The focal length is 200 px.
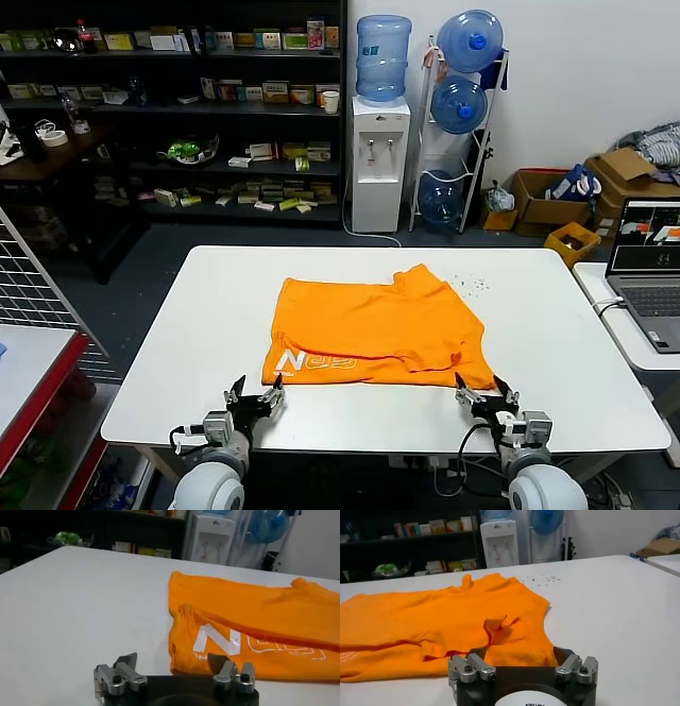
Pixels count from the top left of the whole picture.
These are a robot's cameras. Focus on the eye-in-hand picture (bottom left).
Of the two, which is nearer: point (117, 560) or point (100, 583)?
point (100, 583)

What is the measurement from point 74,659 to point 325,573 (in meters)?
2.48

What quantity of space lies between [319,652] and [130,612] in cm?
28.1

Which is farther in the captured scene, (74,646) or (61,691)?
(74,646)

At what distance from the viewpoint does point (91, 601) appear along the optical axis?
12.65 inches

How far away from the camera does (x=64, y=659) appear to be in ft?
0.68

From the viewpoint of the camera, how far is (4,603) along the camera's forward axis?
0.920 ft

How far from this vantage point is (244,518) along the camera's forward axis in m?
1.63

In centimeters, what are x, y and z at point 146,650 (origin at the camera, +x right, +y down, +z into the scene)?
(-2.9, 5.2, 23.7)

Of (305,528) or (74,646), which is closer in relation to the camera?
(74,646)

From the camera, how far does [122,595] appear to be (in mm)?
356

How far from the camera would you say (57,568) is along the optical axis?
426 millimetres

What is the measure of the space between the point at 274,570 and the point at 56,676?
180.5cm

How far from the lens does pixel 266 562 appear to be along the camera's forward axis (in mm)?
1833

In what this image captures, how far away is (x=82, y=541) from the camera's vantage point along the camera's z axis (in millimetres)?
1613

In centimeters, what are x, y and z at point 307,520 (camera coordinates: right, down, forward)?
(122.9, -77.4, 178.0)

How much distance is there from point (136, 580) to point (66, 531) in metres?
1.76
